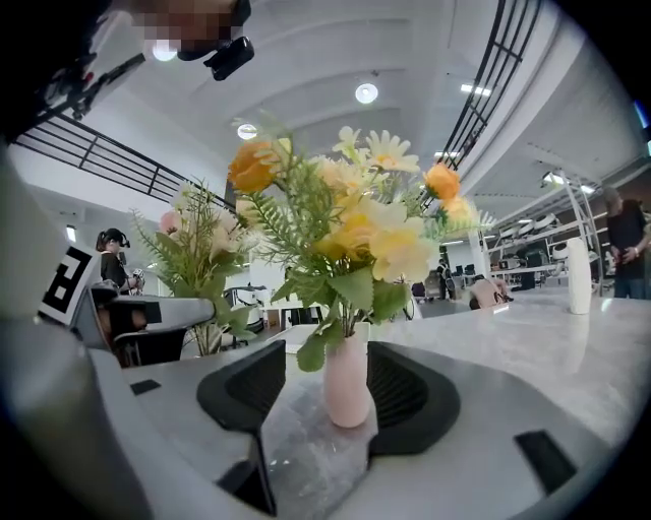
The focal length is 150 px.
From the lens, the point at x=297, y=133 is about 4.49 m away.
